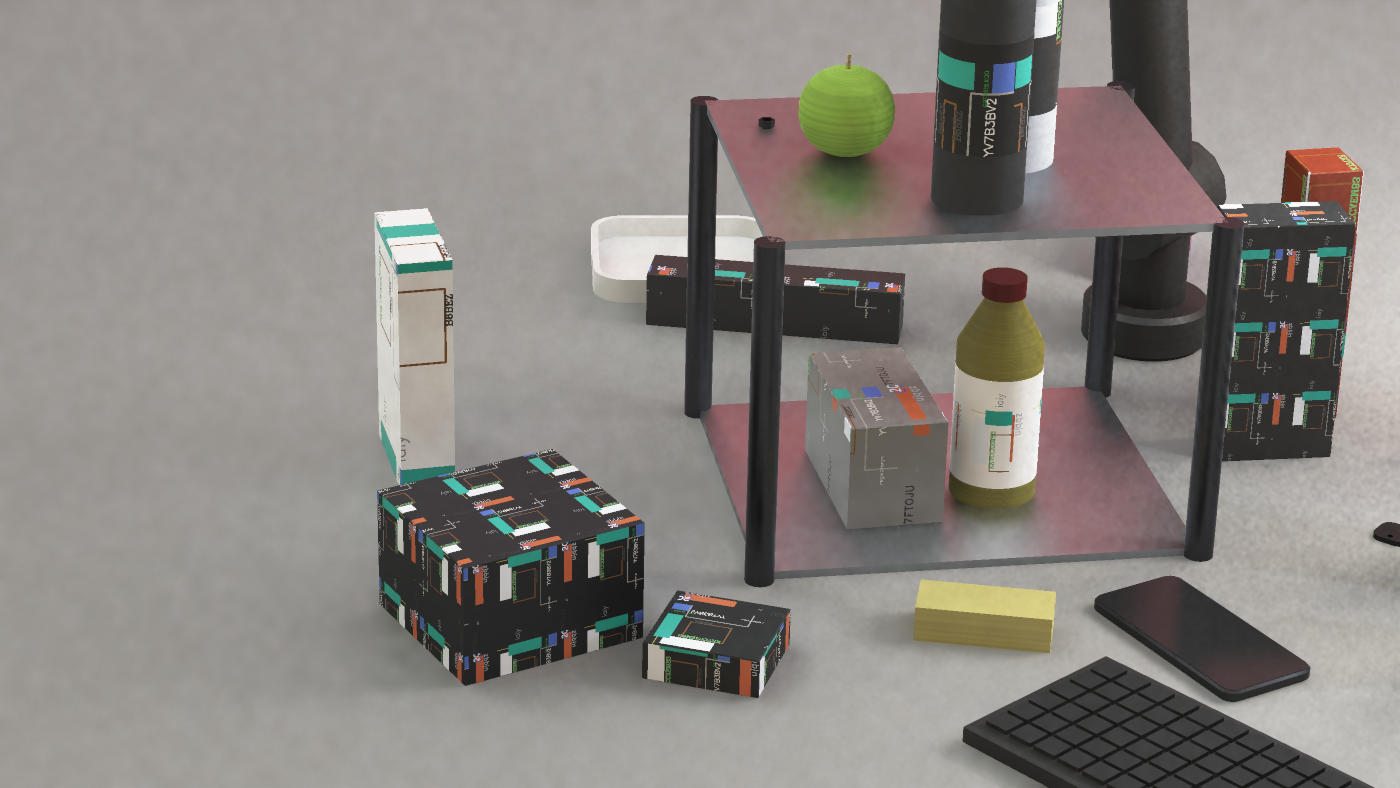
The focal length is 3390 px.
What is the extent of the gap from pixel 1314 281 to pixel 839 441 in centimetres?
35.5

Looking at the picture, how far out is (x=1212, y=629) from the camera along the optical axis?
2160 mm

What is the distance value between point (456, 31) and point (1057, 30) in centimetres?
110.2

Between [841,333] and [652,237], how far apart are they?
0.787ft

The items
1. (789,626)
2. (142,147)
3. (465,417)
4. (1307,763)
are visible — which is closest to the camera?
(1307,763)

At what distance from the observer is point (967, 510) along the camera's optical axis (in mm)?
2310

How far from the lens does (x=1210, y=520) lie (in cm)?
224.9

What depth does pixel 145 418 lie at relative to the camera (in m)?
2.428

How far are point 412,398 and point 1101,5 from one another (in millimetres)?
1233

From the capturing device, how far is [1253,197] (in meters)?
2.861

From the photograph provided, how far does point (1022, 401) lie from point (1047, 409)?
17.9 cm

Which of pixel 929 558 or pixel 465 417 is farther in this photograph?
pixel 465 417

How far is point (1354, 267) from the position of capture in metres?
2.727

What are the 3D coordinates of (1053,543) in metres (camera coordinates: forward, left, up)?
(2.268, -0.236, -0.100)

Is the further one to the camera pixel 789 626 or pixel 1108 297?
pixel 1108 297

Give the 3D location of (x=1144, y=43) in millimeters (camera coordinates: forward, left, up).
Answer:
(2476, -324, 256)

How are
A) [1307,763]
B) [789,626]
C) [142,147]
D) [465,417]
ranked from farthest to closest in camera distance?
[142,147] → [465,417] → [789,626] → [1307,763]

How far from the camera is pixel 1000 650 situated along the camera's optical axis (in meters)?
2.146

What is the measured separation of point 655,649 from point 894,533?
251mm

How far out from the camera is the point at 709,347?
242.6 centimetres

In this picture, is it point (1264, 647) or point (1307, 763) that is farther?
point (1264, 647)

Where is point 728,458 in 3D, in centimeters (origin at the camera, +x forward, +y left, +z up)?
(237.5, -2.0, -4.5)

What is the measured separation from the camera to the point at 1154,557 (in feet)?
7.432
